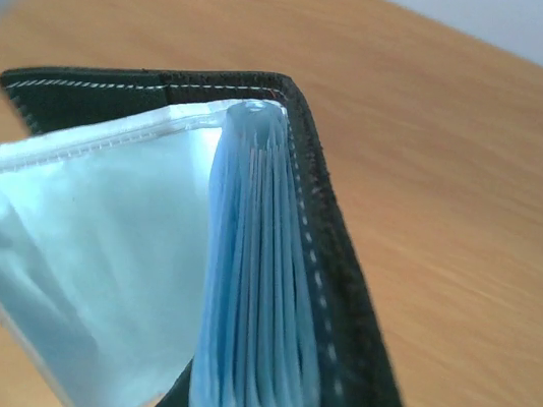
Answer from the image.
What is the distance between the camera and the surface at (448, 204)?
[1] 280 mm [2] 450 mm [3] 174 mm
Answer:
[2]
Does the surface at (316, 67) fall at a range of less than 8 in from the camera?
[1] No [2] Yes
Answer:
[1]
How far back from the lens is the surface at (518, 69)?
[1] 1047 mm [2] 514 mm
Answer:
[2]
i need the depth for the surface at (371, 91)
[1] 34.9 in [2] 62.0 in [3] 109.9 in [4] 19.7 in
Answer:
[4]
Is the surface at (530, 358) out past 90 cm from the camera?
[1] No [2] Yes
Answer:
[1]
